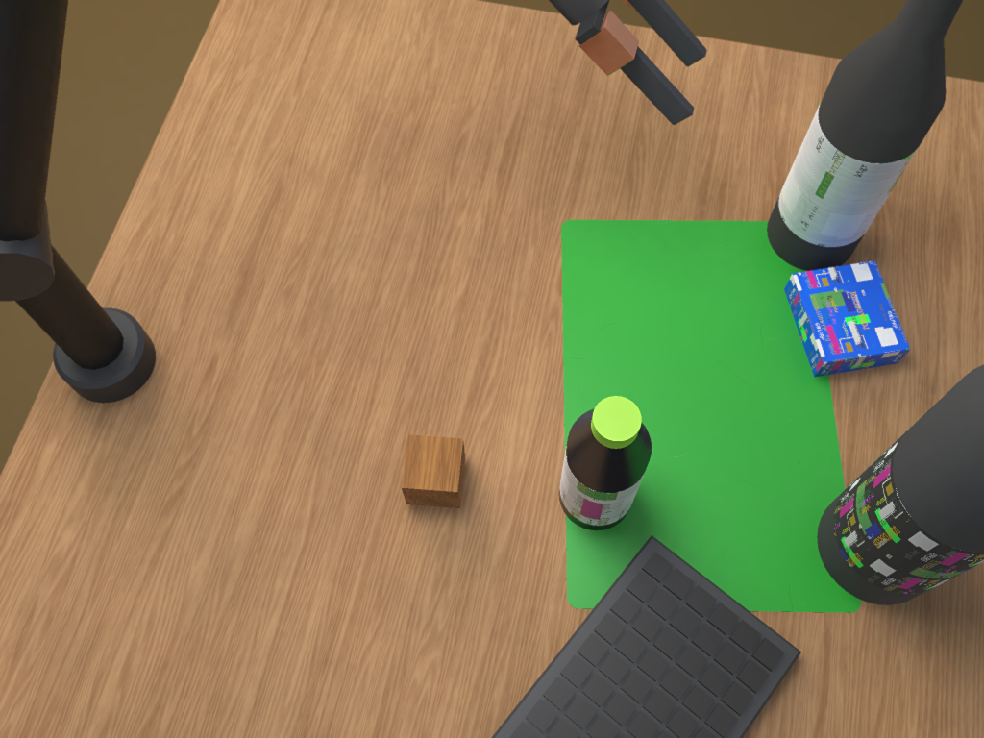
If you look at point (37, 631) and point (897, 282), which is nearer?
point (37, 631)

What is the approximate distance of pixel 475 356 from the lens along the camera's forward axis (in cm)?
78.6

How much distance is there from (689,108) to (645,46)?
0.989ft

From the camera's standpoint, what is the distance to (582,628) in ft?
2.229

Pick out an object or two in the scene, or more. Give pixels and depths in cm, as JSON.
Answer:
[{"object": "bottle", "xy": [603, 464], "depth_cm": 61.2}, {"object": "cube", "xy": [433, 471], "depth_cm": 70.2}]

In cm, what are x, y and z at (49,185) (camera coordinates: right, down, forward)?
(-92.6, -38.3, 201.1)

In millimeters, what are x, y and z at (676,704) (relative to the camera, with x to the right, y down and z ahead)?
(126, 230, 657)

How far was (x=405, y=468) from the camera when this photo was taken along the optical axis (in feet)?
2.307

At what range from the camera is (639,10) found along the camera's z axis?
0.670 m

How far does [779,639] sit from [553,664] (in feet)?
0.526

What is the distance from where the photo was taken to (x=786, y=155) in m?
0.866

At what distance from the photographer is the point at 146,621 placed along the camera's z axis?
0.700m

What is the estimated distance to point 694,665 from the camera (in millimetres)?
665

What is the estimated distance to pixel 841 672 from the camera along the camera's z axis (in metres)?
0.679

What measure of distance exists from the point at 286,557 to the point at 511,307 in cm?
27.1

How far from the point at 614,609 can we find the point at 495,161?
16.19 inches

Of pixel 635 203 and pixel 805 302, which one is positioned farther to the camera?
pixel 635 203

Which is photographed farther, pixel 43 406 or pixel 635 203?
pixel 635 203
